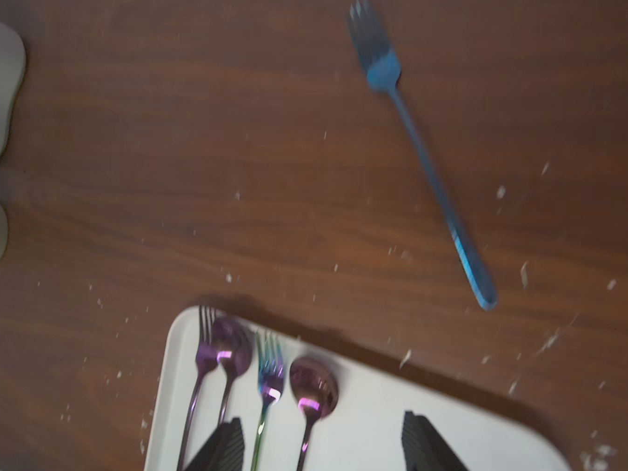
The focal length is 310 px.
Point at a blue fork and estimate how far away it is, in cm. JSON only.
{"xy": [370, 42], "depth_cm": 22.5}
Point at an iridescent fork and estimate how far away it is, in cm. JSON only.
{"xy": [271, 369], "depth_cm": 24.8}
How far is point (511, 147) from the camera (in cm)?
19.4
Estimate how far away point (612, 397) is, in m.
0.175
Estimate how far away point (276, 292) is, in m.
0.254
